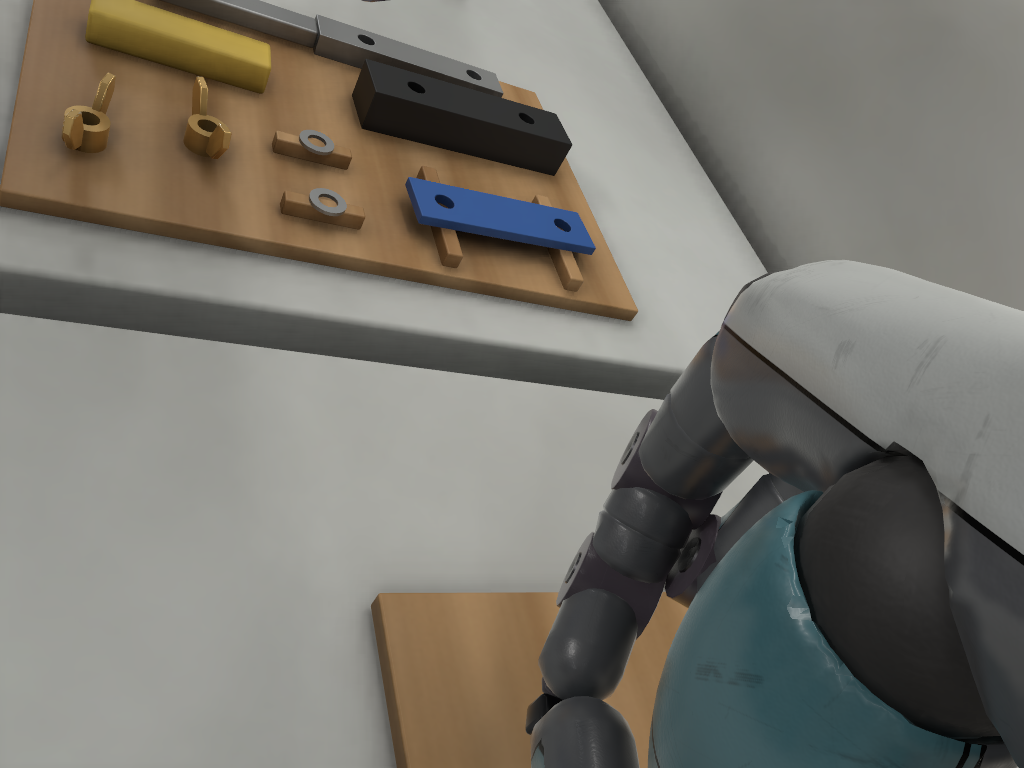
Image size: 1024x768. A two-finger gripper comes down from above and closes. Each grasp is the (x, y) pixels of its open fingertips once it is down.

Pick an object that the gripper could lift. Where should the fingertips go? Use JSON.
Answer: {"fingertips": [[140, 123], [259, 145]]}

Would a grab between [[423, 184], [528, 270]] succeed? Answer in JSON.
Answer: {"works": false, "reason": "blocked"}

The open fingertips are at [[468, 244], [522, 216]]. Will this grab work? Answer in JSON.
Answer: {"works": false, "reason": "too_narrow"}

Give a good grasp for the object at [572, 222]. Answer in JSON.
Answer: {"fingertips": [[462, 177], [506, 282]]}

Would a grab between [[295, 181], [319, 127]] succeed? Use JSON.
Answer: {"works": true}

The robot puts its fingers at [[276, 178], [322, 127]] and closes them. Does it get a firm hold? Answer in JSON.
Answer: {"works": true}

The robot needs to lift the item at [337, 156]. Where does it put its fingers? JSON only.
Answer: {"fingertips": [[300, 190], [317, 122]]}

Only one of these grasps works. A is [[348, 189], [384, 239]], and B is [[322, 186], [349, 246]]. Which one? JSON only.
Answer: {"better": "B", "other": "slips"}

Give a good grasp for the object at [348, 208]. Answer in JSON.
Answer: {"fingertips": [[302, 185], [338, 245]]}

